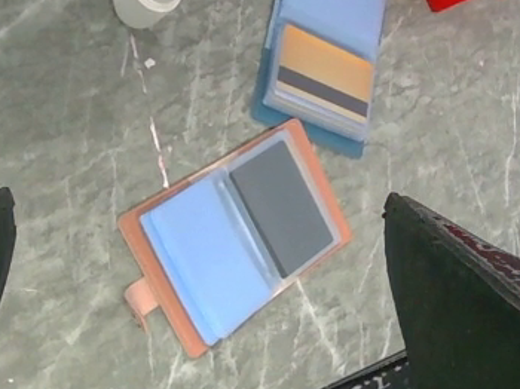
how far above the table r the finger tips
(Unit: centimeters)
26.8 centimeters.
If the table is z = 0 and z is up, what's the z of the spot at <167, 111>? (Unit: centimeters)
0.0 centimeters.
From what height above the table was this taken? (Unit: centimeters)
40.4 centimeters.
